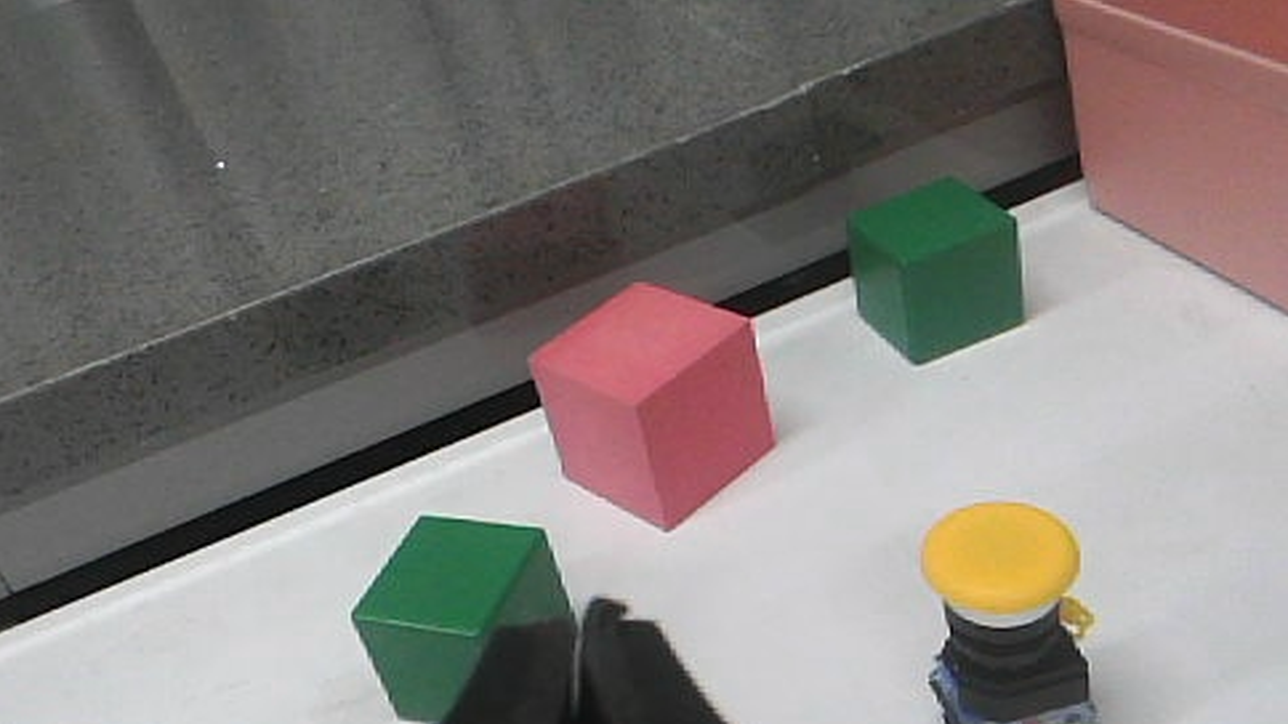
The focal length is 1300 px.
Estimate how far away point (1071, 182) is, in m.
0.604
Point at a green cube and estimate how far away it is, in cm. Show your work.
Location: (459, 578)
Opposite edges: (375, 662), (541, 533)
Span in pixels = √((541 - 375)² + (662 - 533)²) = 210 px
Physical span ≈ 6.7 cm
Depth = focal length × physical span / span in pixels = 1300 × 6.7 / 210 = 41.5 cm
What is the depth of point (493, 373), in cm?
55.7
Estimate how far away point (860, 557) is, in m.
0.448
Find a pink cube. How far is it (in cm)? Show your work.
Location: (650, 384)
Opposite edges: (596, 309), (720, 488)
Span in pixels = √((720 - 596)² + (488 - 309)²) = 218 px
Physical span ≈ 8.3 cm
Depth = focal length × physical span / span in pixels = 1300 × 8.3 / 218 = 49.5 cm
